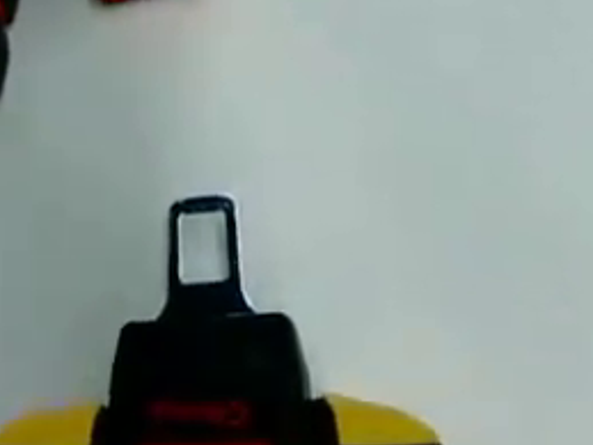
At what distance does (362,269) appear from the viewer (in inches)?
6.03

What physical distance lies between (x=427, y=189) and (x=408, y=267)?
0.030m

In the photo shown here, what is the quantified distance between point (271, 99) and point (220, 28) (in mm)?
48

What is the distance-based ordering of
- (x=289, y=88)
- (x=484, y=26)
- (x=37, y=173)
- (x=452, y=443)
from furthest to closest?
(x=484, y=26) → (x=289, y=88) → (x=37, y=173) → (x=452, y=443)

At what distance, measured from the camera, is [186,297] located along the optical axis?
0.137 m

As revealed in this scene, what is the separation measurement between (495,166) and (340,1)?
0.104 metres

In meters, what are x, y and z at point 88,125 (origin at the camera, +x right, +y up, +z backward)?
(-0.081, 0.038, -0.174)

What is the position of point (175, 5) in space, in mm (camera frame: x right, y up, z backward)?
(-54, 102, -207)

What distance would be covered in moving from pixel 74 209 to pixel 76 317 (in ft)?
0.131

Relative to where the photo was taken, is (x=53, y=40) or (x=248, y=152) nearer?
(x=248, y=152)

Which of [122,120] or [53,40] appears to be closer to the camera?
[122,120]

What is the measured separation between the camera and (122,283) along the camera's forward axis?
147 millimetres

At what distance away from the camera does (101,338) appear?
13.9cm

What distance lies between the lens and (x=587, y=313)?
148 mm

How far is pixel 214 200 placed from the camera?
0.157m

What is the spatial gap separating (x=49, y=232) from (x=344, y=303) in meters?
0.103

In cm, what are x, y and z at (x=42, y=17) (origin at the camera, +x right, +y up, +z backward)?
(-12.6, 10.5, -20.5)

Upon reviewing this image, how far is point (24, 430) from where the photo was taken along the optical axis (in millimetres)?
82

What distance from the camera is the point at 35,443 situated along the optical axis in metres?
0.077

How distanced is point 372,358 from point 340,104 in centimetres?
9.5

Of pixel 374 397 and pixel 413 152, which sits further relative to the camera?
pixel 413 152

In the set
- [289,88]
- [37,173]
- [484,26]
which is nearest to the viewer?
[37,173]

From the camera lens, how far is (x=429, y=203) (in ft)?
0.541
